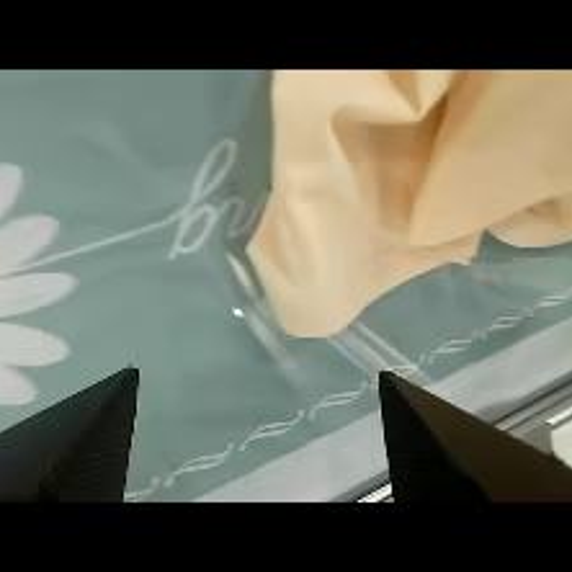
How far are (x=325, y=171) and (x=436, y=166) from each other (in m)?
0.050

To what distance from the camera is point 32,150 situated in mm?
180

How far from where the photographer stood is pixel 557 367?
376 mm

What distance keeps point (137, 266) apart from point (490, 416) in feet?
0.785

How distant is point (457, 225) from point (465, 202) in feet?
0.034

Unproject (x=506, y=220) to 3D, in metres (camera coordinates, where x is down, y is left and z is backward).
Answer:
(-0.031, -0.102, -0.292)

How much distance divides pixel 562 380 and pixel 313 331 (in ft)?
0.671

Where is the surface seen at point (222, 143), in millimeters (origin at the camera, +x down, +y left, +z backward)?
(-48, 21, -209)

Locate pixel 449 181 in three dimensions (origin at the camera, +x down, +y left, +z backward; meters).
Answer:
(-0.043, -0.067, -0.256)

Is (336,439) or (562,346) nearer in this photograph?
(336,439)

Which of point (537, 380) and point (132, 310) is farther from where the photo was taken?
point (537, 380)

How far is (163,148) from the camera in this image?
0.200 metres

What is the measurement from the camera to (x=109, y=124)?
0.188 metres

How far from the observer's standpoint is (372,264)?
0.865 feet

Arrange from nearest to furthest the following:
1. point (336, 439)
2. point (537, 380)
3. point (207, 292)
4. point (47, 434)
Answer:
point (47, 434)
point (207, 292)
point (336, 439)
point (537, 380)

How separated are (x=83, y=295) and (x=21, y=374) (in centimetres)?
3.3

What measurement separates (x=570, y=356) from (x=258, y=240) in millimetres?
242

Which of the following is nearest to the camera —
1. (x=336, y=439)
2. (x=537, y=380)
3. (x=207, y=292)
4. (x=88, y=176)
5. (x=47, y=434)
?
(x=47, y=434)

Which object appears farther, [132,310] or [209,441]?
[209,441]

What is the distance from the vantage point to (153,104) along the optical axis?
0.633 feet

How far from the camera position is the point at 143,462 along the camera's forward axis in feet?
0.808

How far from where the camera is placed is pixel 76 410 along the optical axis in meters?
0.095

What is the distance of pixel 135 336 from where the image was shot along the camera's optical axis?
0.726 feet
